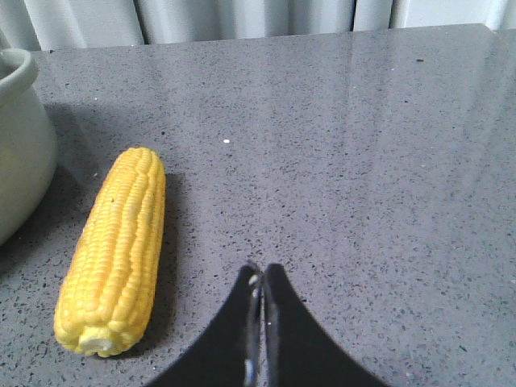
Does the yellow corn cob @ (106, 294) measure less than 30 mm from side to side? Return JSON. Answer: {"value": false}
